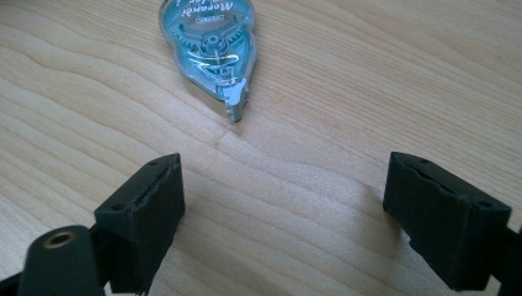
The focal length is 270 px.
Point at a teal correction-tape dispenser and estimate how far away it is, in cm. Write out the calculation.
Pixel: (207, 26)
Edges: (175, 60), (255, 60)
Size in the image = 255 − 175 = 80 px
Real size ≈ 4.0 cm
Depth = focal length × real size / size in the image = 270 × 4.0 / 80 = 13.5 cm
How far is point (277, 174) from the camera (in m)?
0.110
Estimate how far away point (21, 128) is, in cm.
12.1
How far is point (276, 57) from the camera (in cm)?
14.3
